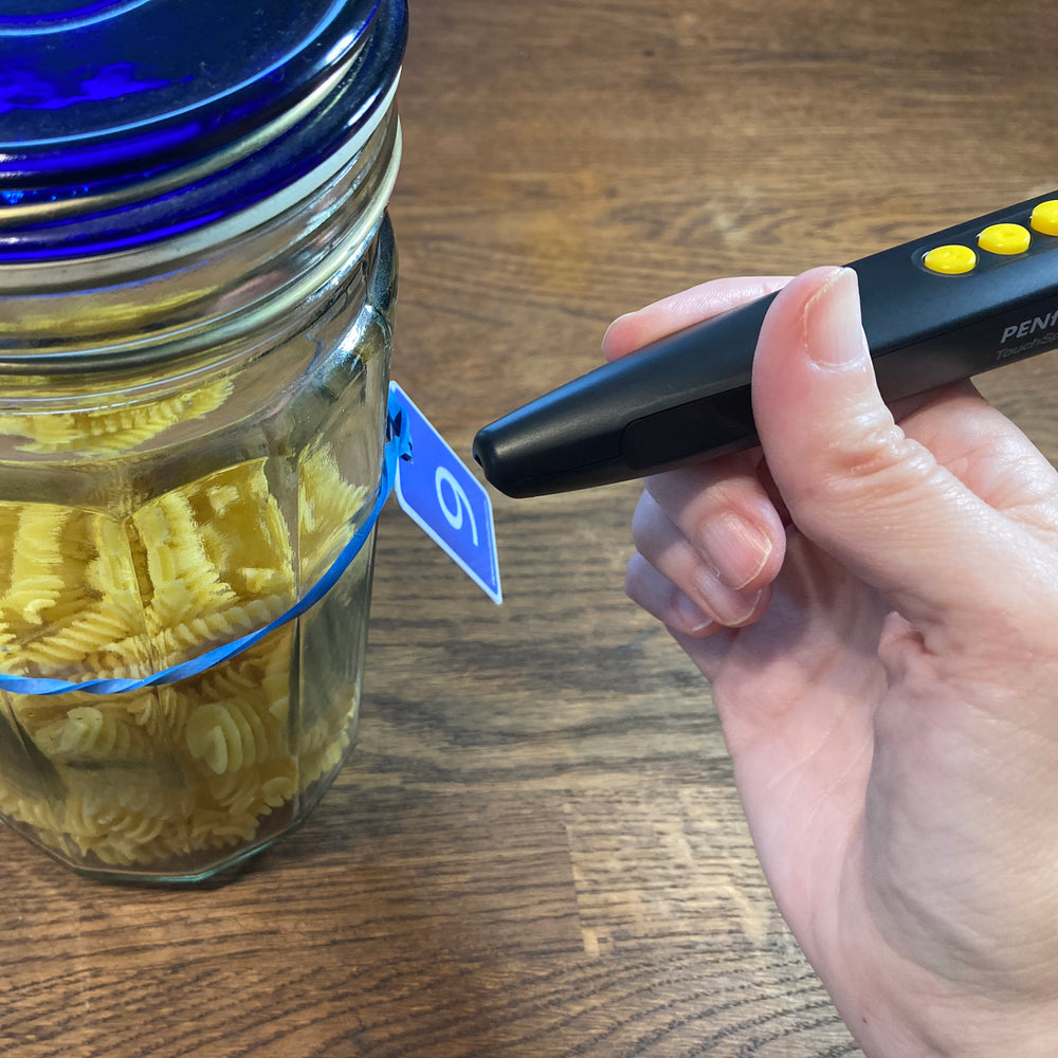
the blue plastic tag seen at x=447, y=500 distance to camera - 11.7 inches
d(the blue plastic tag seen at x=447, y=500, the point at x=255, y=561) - 2.0 inches
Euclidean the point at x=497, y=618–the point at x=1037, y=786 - 4.5 inches
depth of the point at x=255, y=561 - 10.1 inches
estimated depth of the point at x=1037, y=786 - 10.1 inches
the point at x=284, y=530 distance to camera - 10.1 inches
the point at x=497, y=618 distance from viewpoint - 13.3 inches
